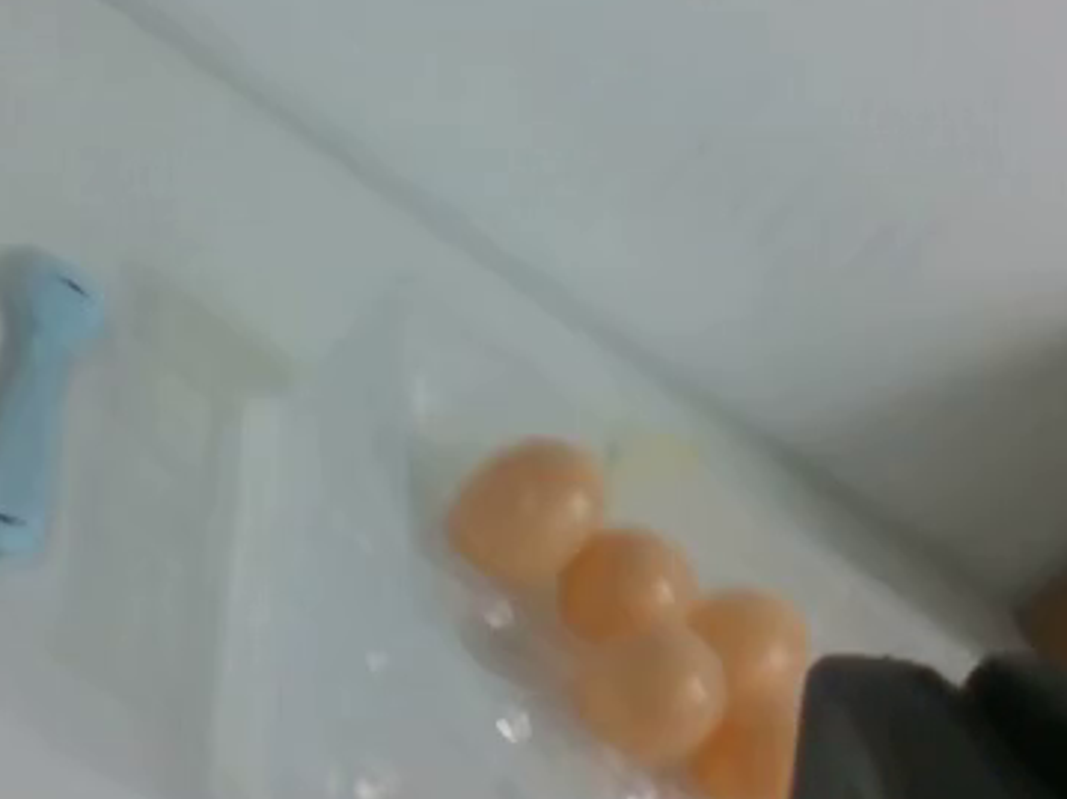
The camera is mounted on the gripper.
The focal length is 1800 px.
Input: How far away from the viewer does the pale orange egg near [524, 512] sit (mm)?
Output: Approx. 561 millimetres.
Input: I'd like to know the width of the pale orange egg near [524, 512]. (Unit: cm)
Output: Approx. 3.9 centimetres.
